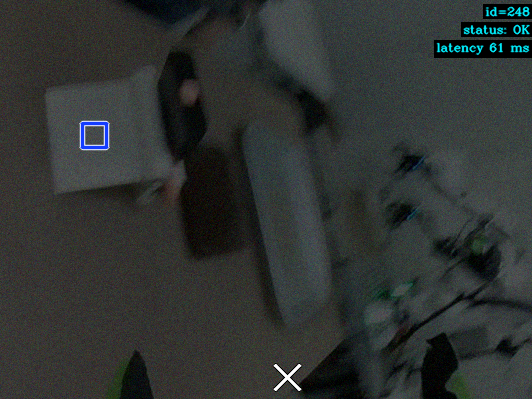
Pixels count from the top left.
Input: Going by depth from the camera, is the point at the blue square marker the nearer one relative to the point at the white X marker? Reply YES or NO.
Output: YES
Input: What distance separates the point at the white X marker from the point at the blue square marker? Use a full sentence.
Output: A string stretched from the point at the white X marker to the point at the blue square marker would measure 55.4 cm.
